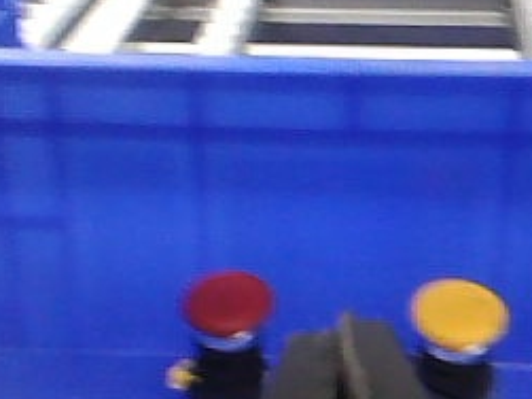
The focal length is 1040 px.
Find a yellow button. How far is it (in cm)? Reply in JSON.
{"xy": [460, 315], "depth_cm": 41.1}
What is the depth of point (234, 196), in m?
0.460
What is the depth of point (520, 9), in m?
0.984
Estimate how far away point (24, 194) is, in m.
0.467
